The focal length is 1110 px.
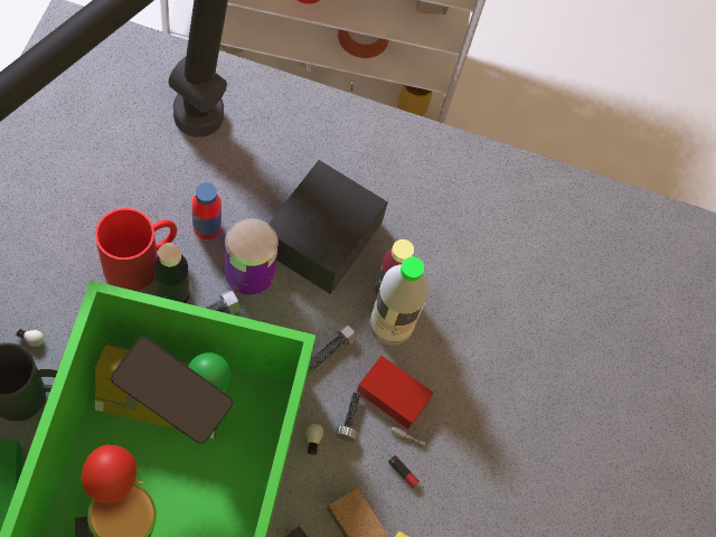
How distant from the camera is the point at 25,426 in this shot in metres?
1.515

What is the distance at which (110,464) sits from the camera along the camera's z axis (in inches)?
53.11

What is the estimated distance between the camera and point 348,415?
1.555 meters

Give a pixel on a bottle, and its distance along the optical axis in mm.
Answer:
[206,212], 1591 mm

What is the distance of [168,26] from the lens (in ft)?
7.983

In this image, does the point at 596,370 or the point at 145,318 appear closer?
the point at 145,318

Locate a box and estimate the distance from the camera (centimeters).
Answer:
(326,225), 161.7 centimeters

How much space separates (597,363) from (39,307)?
2.692ft

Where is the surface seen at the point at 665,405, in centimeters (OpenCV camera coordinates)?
(45.3, 20.2, 163.5)

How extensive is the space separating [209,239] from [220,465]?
13.67 inches

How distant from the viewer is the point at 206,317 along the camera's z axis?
56.31 inches

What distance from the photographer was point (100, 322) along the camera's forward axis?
58.89 inches

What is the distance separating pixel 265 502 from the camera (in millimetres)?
1338

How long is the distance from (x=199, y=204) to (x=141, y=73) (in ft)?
1.037

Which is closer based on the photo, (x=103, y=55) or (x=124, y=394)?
(x=124, y=394)

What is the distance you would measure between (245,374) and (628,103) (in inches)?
58.94

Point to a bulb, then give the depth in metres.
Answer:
[313,437], 1.532 metres

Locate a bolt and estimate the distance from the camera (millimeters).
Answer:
(347, 429), 1536 millimeters

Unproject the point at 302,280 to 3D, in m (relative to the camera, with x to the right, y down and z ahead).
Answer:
(-0.083, 0.018, 1.654)

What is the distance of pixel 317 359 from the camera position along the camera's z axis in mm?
1584

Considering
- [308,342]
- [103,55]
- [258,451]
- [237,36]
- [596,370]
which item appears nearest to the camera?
[308,342]
